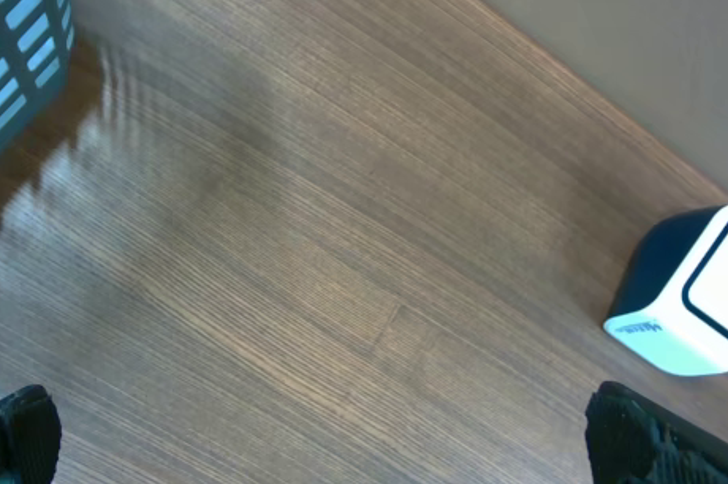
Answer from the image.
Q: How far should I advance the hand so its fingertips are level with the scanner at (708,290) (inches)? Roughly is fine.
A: 10 in
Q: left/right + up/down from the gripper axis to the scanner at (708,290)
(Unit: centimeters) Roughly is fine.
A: 29 cm right; 13 cm down
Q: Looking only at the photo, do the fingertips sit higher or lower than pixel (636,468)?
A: higher
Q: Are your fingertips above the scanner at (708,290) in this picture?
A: no
